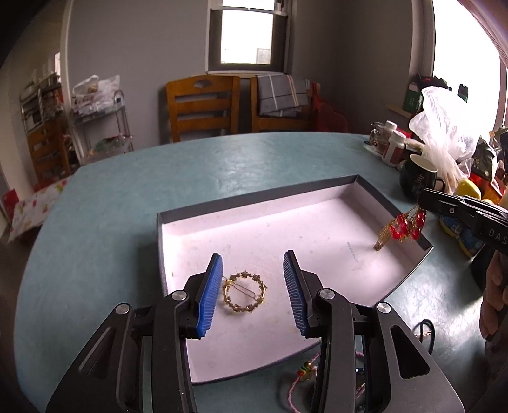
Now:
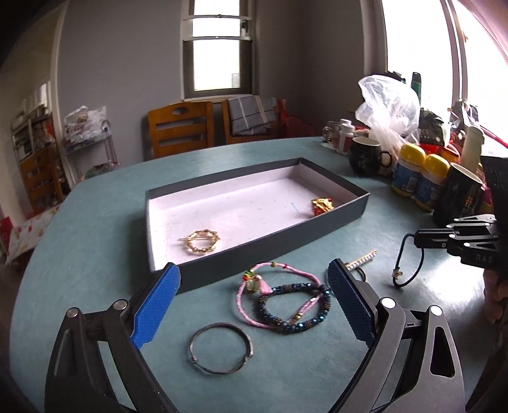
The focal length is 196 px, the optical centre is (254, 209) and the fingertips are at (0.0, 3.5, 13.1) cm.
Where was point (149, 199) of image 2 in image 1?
[162, 224]
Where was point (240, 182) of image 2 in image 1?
[283, 203]
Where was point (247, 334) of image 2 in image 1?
out of view
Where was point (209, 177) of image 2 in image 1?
[245, 197]
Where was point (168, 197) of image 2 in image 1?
[188, 221]
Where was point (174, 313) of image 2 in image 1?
[209, 402]
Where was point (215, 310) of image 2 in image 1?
[261, 401]
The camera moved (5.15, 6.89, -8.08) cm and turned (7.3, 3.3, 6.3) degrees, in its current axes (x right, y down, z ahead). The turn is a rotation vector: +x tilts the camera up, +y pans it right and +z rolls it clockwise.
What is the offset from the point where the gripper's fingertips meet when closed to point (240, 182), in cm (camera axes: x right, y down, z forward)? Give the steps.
In image 1: (283, 203)
Lens distortion: small
With the camera's turn undone = (283, 203) rotated by (-7.3, -3.3, -6.3) degrees = (272, 225)
Disparity in y = 225 − 182 = 43 px
Pixels from centre = 225 − 209 = 16 px
Depth = (focal length × move down − pixels from centre × move ahead) ÷ disparity = (196 × 6.89 − 16 × (-8.08)) ÷ 43 = (1350.44 − (-129.28)) ÷ 43 = 1479.72 ÷ 43 = 34.4 cm
Right of the camera = (x − centre x) × depth ÷ focal length = (240 − 254) × 34.4 ÷ 196 = -2.5 cm
Down from the camera = (y − centre y) × depth ÷ focal length = (182 − 209) × 34.4 ÷ 196 = -4.7 cm
Offset = (right, down, depth) − fingertips = (-2.5, -4.7, 34.4) − (0.0, 3.5, 13.1) = (-2.5, -8.2, 21.3) cm
Between the fingers? no
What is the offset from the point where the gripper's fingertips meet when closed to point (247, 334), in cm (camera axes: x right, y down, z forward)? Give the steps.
In image 1: out of view, so can't triangulate
Depth by eye ≈ 14.0 cm
Right of the camera ≈ -0.6 cm
Down from the camera ≈ 10.4 cm
Offset = (right, down, depth) − fingertips = (-0.6, 10.4, 14.0) − (0.0, 3.5, 13.1) = (-0.6, 6.9, 0.9) cm
Between the fingers? no
